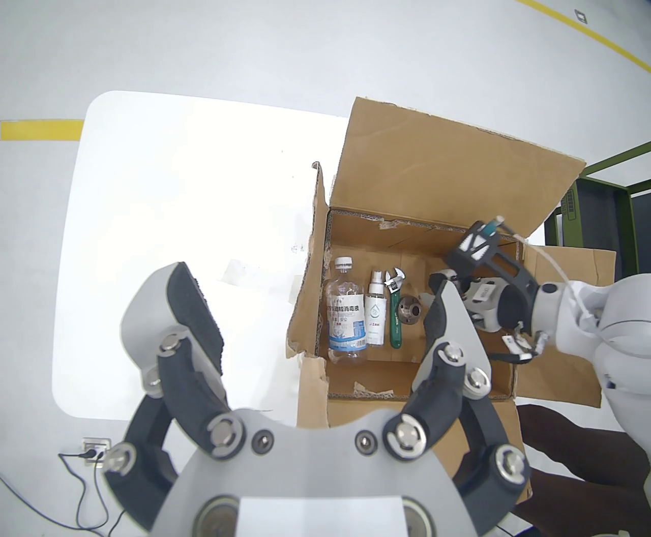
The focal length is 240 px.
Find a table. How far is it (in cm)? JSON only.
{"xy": [178, 178], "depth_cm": 43.3}
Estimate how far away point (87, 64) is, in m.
0.972
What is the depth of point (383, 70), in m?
1.217
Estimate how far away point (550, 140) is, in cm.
137.7
